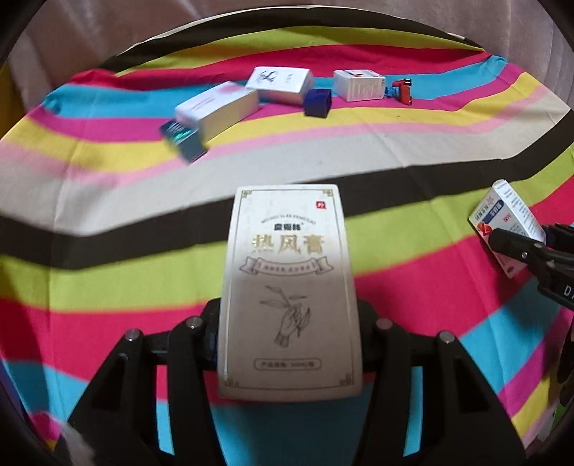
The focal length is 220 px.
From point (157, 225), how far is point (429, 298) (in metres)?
0.218

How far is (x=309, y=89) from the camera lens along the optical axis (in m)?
0.250

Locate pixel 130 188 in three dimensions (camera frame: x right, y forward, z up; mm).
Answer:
(-181, 199, 43)

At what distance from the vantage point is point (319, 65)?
29.7 cm

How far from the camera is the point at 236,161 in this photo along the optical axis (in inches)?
8.06

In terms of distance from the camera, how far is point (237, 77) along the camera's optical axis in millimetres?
271

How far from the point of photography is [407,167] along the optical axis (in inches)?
7.38

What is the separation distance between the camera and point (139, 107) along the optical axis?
0.764 ft

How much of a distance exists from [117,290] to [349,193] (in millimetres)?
207

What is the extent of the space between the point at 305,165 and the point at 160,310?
0.167 meters

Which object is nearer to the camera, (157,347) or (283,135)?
(157,347)

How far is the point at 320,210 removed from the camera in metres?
0.100

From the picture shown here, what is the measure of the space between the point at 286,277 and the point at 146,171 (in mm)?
224

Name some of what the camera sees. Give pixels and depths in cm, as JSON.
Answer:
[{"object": "striped cloth", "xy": [108, 287], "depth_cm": 13.4}, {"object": "tall beige box", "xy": [289, 290], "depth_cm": 8.0}, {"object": "small blue cube", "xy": [318, 102], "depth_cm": 23.0}, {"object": "red toy car", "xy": [404, 91], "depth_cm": 26.0}, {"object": "pale pink box", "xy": [219, 108], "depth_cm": 21.7}]

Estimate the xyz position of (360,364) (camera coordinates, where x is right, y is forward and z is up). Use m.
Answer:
(0.025, 0.064, -0.049)

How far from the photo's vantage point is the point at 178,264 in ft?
0.475

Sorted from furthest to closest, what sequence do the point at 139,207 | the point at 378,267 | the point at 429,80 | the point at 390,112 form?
the point at 429,80
the point at 390,112
the point at 139,207
the point at 378,267

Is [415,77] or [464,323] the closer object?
[464,323]
